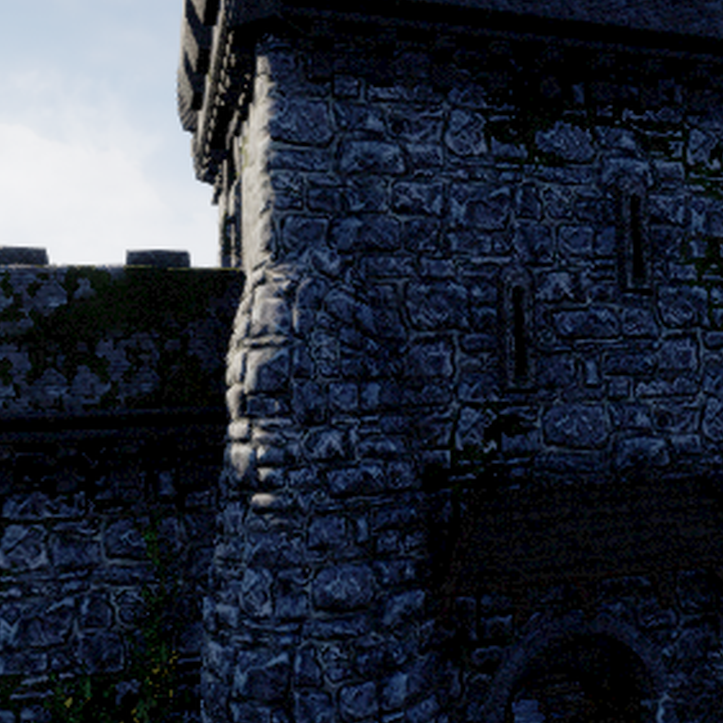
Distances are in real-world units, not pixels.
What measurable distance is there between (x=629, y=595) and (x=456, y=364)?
4940 millimetres

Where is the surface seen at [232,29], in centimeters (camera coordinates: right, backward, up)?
(-198, -1273, 521)

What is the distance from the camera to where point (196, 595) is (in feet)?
50.1

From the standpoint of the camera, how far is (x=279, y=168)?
12779 mm

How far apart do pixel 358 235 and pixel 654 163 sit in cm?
573

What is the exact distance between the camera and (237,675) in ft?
38.8

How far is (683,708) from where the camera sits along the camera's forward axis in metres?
14.0

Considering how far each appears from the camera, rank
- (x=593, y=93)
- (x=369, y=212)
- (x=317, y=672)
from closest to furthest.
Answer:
(x=317, y=672) < (x=369, y=212) < (x=593, y=93)

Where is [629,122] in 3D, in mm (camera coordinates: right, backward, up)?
(4844, -14210, 4331)

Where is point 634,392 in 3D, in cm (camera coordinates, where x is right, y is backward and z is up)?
(477, -1403, -51)

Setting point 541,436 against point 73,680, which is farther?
point 73,680

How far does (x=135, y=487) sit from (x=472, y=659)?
6.42 metres

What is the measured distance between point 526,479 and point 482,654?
280cm

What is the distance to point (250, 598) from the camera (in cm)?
1194

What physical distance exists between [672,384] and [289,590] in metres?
7.44

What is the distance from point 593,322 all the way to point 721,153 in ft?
14.1

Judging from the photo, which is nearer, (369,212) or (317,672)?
(317,672)

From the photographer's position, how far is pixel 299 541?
467 inches

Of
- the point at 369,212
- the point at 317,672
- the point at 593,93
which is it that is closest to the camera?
the point at 317,672

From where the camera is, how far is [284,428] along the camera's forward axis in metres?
12.0

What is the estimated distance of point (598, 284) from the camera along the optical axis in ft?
45.7

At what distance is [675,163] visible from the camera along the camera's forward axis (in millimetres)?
14406
